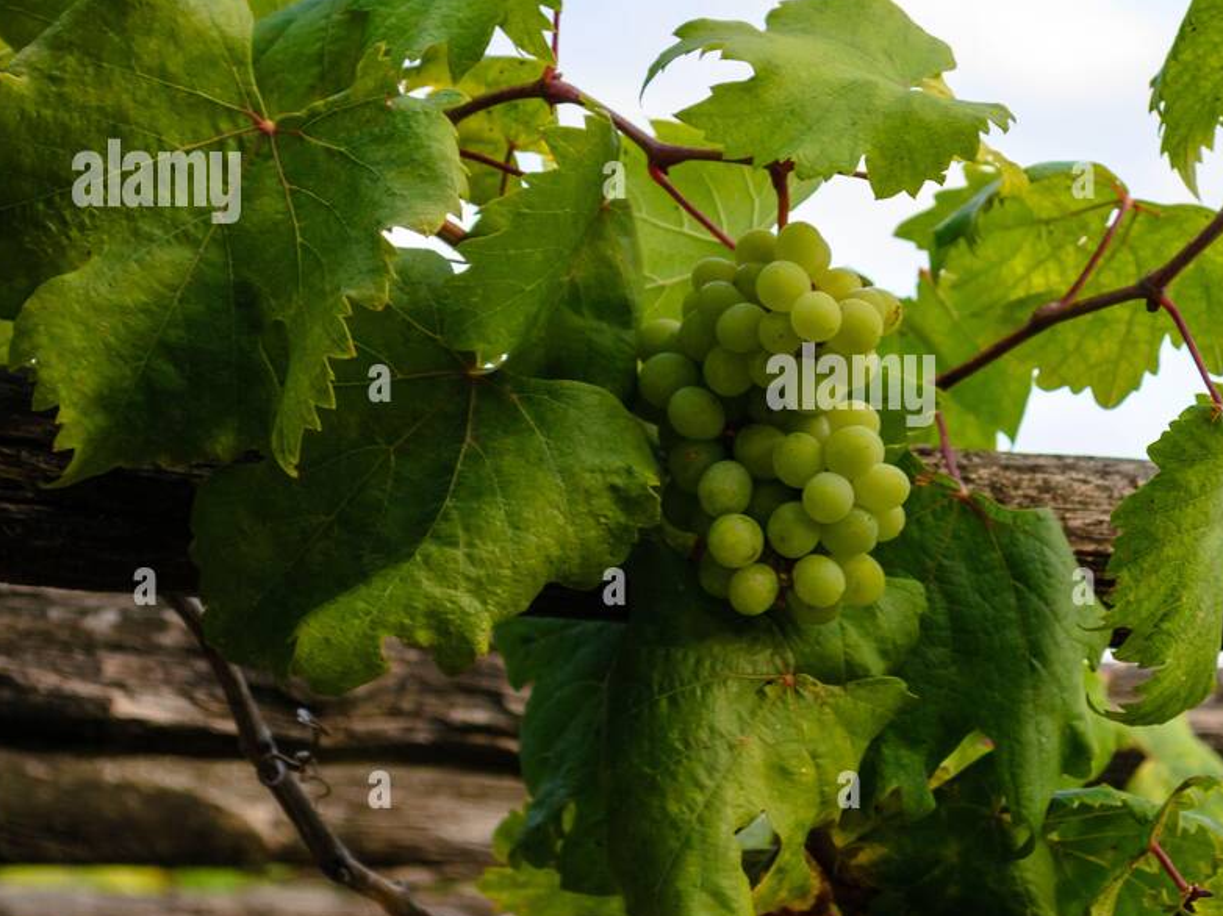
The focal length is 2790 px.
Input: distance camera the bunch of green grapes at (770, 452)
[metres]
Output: 0.790
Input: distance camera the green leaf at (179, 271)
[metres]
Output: 0.741
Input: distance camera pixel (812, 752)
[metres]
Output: 0.789
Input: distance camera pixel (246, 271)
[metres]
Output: 0.744
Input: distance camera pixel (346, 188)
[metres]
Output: 0.729
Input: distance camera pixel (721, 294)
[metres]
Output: 0.789
